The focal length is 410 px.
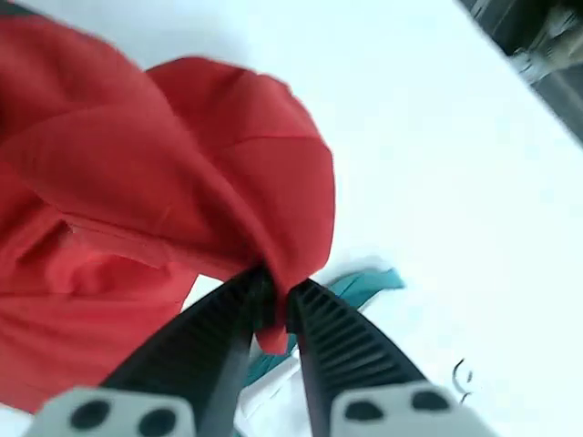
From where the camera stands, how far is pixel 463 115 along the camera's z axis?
33.4 centimetres

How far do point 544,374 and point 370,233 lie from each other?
22.4 cm

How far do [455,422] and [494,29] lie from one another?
144.6 centimetres

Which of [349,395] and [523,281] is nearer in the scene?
[349,395]

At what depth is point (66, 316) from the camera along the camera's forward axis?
22.5 centimetres

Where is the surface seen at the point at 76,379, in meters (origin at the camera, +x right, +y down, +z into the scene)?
(-0.125, 0.090, 0.231)

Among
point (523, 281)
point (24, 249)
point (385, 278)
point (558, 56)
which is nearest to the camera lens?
point (24, 249)

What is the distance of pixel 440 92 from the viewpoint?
32.6 cm

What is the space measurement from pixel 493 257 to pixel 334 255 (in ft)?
0.479

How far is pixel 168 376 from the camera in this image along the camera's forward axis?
85mm

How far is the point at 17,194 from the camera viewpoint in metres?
0.215

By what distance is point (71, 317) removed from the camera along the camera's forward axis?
0.740ft

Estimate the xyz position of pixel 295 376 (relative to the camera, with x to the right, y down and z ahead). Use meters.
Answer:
(-0.003, 0.097, 0.253)

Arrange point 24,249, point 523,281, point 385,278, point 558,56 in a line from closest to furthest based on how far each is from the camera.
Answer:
point 24,249 < point 385,278 < point 523,281 < point 558,56

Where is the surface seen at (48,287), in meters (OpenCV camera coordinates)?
(-0.134, 0.037, 0.220)

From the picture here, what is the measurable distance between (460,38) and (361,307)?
22.9cm

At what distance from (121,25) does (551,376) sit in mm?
448

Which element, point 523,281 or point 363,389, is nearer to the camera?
point 363,389

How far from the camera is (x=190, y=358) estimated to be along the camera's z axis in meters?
0.091

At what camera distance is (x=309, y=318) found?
4.33 inches

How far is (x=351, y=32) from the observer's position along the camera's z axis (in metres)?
0.299

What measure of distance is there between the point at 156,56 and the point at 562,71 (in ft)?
4.905
